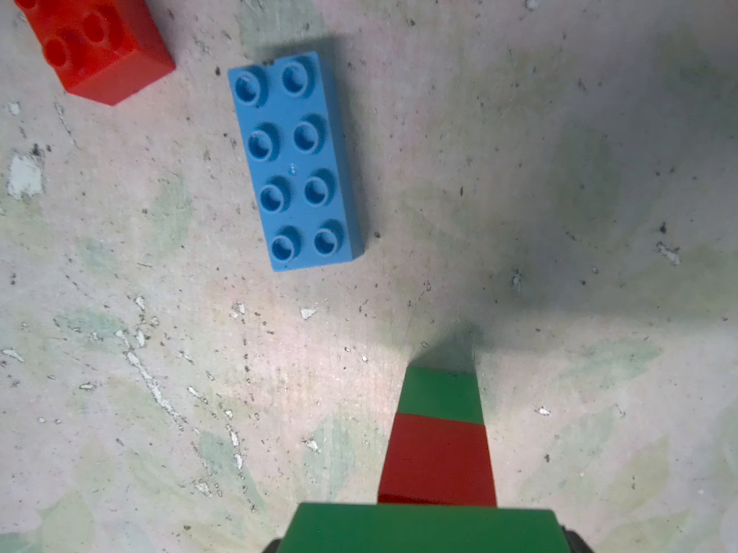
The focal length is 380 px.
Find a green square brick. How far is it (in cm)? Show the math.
Location: (442, 392)
Opposite edges: (401, 389), (480, 399)
Apparent size = sqrt((480 - 401)^2 + (399 - 389)^2) = 80 px
True size: about 3.1 cm
Distance = focal length * true size / apparent size = 380 * 3.1 / 80 = 14.7 cm
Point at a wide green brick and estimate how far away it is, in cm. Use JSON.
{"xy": [424, 544], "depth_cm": 7.8}
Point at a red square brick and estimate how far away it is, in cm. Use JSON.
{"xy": [437, 461], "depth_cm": 11.7}
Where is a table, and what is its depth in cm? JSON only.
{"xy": [689, 187], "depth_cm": 14.4}
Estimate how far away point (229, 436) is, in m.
0.189
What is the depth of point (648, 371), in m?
0.164
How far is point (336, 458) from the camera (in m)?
0.188
